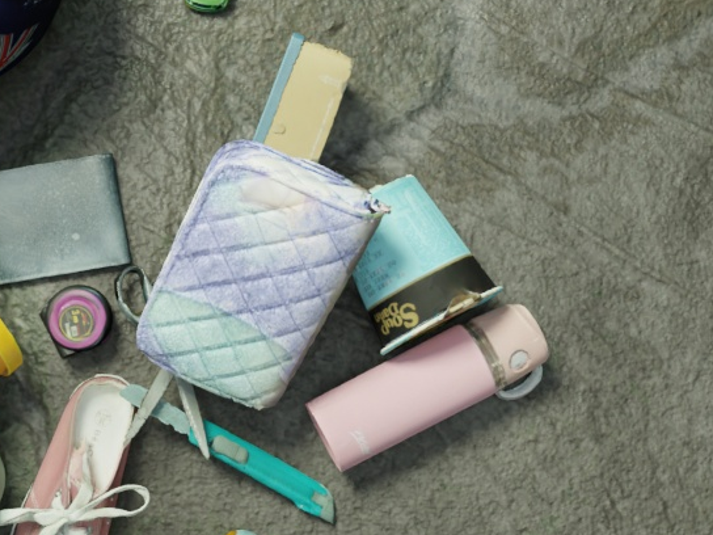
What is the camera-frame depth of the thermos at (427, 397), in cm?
100.5
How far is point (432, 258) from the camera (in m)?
0.927
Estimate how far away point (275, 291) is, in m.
0.887
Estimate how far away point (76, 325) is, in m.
0.993
